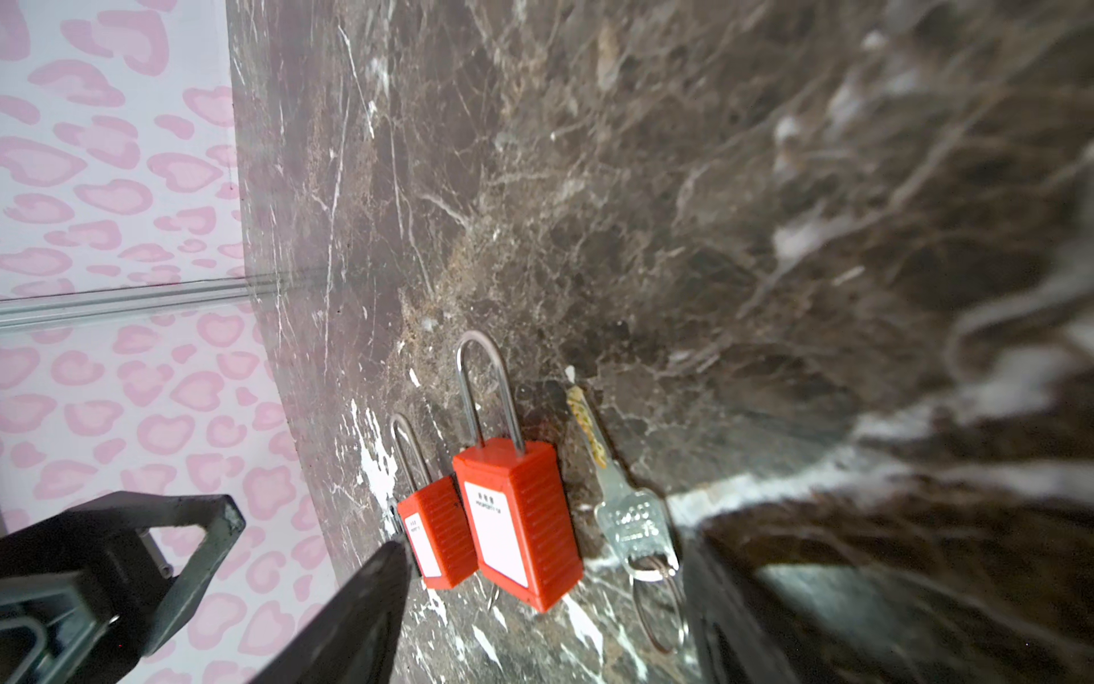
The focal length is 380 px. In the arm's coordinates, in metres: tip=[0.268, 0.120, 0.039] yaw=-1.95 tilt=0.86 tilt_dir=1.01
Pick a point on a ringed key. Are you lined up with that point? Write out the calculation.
Ringed key: pixel (624, 509)
Where the gripper would land if lowered vertically: (617, 502)
Gap right in the picture ~ 0.003 m
Gap up in the picture ~ 0.000 m
Picture right, in the arm's axes = (cos(yaw), sin(yaw)) = (cos(-1.95), sin(-1.95)) = (-0.370, -0.929)
Picture up, in the arm's axes = (-sin(yaw), cos(yaw)) = (0.929, -0.370)
Move = gap right * picture right + gap up * picture up = 0.003 * (-0.370, -0.929) + 0.000 * (0.929, -0.370) = (-0.001, -0.003) m
New position = tip + move = (0.268, 0.120) + (-0.001, -0.003) = (0.267, 0.117) m
Length of the move = sqrt((-0.001)**2 + (-0.003)**2) = 0.003 m
Lined up (within 0.02 m)? 0.003 < 0.02, so yes
